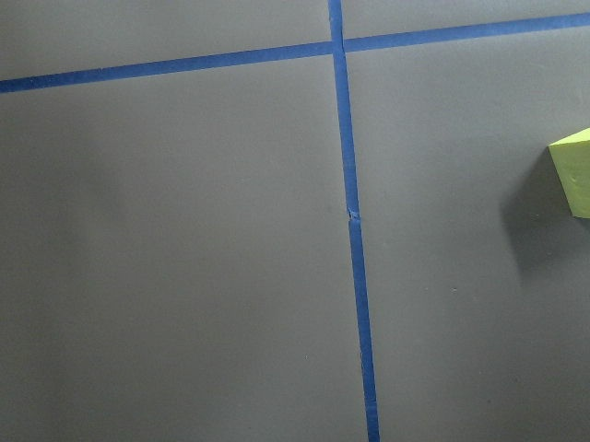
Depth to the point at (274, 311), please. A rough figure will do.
36 centimeters.
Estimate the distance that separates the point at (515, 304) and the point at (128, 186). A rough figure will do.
33 centimeters.
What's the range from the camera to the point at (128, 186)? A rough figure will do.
35 centimeters.
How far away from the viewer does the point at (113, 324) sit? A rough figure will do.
36 centimeters.
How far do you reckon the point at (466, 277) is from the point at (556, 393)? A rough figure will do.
13 centimeters.
